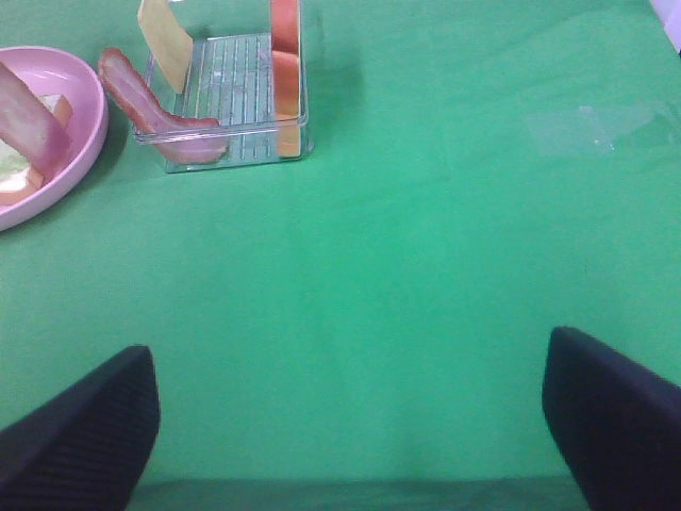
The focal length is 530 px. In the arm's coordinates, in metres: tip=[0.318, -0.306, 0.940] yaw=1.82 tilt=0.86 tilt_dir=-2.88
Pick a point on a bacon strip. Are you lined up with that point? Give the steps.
Bacon strip: pixel (126, 85)
Spot straight below the gripper: (336, 464)
Gap right in the picture ≈ -0.153 m
Gap up in the picture ≈ 0.251 m
Picture right, in the arm's axes = (cos(yaw), sin(yaw)) = (cos(1.82), sin(1.82)) = (-0.247, 0.969)
Picture up, in the arm's axes = (-sin(yaw), cos(yaw)) = (-0.969, -0.247)
Move = gap right · picture right + gap up · picture up = -0.153 · (-0.247, 0.969) + 0.251 · (-0.969, -0.247) = (-0.205, -0.210) m
Target = tip + move = (0.318, -0.306) + (-0.205, -0.210) = (0.113, -0.516) m
Length of the move = √((-0.205)² + (-0.210)²) = 0.293 m
Lined up (within 0.02 m)? 0.293 ≥ 0.02, so no
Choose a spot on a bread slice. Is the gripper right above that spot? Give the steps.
Bread slice: pixel (19, 180)
Spot straight below the gripper: (336, 464)
Gap right in the picture ≈ -0.241 m
Gap up in the picture ≈ 0.202 m
Picture right, in the arm's axes = (cos(yaw), sin(yaw)) = (cos(1.82), sin(1.82)) = (-0.247, 0.969)
Picture up, in the arm's axes = (-sin(yaw), cos(yaw)) = (-0.969, -0.247)
Move = gap right · picture right + gap up · picture up = -0.241 · (-0.247, 0.969) + 0.202 · (-0.969, -0.247) = (-0.136, -0.283) m
Target = tip + move = (0.318, -0.306) + (-0.136, -0.283) = (0.182, -0.589) m
Length of the move = √((-0.136)² + (-0.283)²) = 0.314 m
Lined up (within 0.02 m)? 0.314 ≥ 0.02, so no
